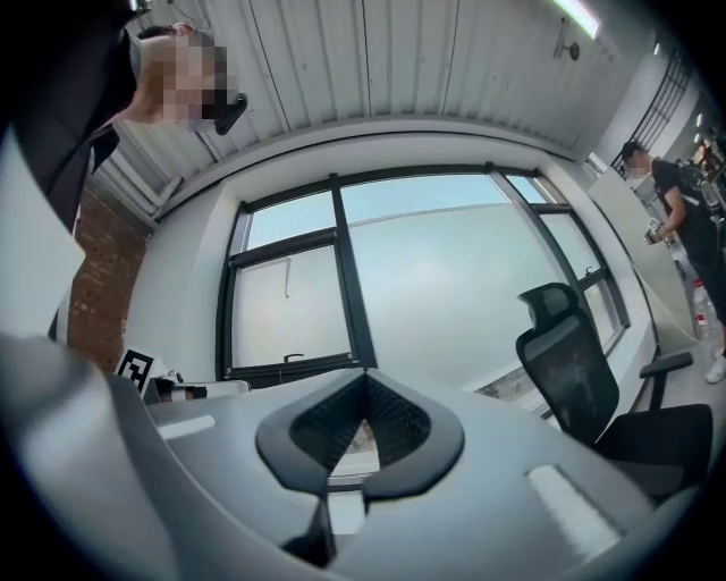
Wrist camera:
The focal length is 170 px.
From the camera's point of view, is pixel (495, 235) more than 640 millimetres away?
yes
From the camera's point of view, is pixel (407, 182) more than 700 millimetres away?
yes
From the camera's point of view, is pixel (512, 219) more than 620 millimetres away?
yes
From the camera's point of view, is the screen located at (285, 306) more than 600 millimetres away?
yes
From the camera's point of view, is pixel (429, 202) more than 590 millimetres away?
yes
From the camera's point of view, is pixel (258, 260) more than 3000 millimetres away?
no
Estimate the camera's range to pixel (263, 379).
769 millimetres
